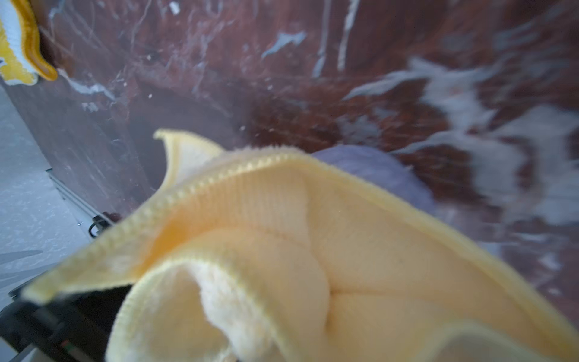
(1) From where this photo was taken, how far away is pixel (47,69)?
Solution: 0.203 m.
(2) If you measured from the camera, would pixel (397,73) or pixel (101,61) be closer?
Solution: Pixel (397,73).
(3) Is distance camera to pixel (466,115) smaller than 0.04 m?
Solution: No.
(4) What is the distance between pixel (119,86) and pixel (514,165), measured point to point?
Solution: 0.240 m.
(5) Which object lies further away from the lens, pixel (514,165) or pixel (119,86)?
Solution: Pixel (119,86).
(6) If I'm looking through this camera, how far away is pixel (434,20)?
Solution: 0.061 m.
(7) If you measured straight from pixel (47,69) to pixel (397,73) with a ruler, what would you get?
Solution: 0.315 m.
